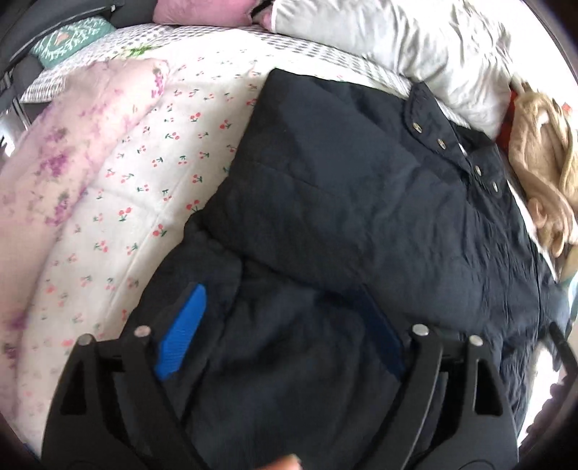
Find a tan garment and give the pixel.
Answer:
(542,162)

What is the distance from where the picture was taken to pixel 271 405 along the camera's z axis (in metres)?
0.12

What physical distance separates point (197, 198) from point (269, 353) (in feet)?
0.50

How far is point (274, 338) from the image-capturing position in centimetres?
14.1

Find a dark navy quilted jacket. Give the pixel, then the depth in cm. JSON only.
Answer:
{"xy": [361, 188], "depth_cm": 19.5}

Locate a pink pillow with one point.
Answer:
(202,11)

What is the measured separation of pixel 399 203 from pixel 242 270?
0.17 meters

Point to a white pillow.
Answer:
(415, 47)

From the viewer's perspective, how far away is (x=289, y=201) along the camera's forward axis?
176mm

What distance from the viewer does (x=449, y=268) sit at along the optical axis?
0.585 ft

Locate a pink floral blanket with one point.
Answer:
(54, 162)

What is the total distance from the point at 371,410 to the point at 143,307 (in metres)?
0.19

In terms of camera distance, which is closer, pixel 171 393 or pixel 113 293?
pixel 171 393

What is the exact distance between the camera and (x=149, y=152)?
213 millimetres

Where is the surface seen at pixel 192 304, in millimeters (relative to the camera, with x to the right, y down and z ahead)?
(-41, 33, 92)

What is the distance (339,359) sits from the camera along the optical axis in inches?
5.64

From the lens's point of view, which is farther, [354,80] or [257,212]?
[354,80]

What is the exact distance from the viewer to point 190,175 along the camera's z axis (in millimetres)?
211

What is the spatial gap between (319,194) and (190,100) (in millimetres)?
220

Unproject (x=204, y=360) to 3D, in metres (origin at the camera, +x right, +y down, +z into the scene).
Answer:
(-0.053, 0.087, 0.126)

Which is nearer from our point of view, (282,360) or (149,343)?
(149,343)

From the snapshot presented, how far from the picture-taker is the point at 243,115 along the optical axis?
0.790 feet
